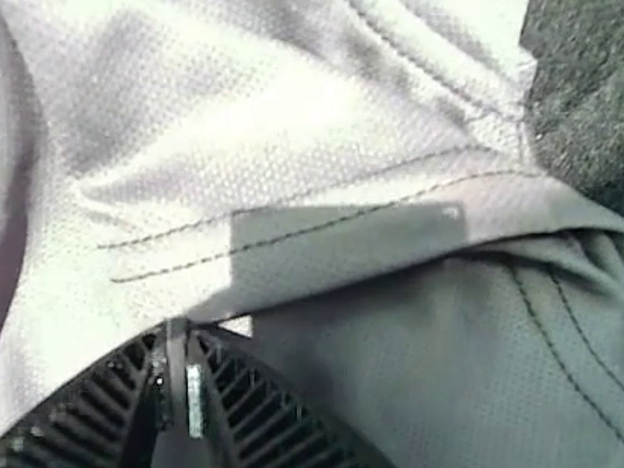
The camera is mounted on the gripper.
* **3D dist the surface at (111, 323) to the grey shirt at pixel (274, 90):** 5.5 cm.
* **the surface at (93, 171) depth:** 13.0 cm.
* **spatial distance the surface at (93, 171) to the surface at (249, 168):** 3.0 cm.
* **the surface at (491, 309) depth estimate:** 14.6 cm.
